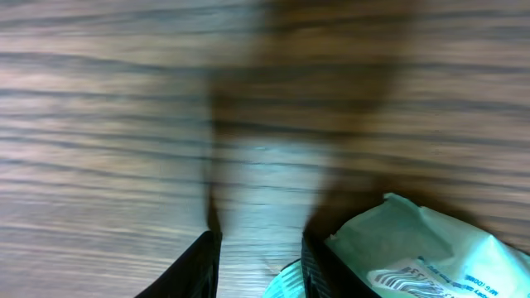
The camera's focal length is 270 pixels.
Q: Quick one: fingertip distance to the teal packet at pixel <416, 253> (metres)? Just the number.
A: 0.049
